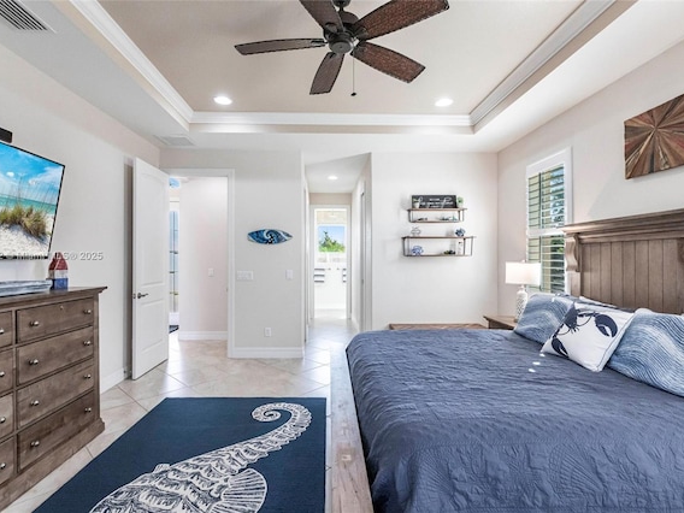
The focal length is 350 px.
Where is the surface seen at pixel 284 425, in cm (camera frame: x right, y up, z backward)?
(-44, -129, -263)

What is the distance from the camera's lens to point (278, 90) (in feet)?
10.6

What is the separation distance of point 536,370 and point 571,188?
2.11 metres

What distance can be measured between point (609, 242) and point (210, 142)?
407 centimetres

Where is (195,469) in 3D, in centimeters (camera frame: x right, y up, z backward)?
(-89, -129, -208)

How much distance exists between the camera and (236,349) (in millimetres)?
4396

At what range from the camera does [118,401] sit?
10.0 ft

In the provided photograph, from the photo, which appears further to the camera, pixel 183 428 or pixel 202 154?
pixel 202 154

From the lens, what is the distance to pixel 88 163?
306 cm

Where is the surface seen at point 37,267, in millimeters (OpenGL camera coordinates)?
(-2258, -85, -2506)

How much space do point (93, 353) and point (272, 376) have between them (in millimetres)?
1765

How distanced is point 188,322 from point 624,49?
19.2 feet

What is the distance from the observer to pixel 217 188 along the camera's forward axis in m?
5.48

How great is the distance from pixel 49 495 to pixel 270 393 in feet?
5.57

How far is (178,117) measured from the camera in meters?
3.44

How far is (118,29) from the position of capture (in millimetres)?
2310

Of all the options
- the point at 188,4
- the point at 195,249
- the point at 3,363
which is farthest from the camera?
the point at 195,249

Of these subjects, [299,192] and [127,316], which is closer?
[127,316]

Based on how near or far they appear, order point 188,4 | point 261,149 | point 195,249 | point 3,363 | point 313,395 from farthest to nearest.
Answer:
point 195,249
point 261,149
point 313,395
point 188,4
point 3,363

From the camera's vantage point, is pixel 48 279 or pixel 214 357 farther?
pixel 214 357

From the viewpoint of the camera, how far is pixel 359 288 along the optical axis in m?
5.93

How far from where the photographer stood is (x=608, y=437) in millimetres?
1142

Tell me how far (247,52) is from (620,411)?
2.54m
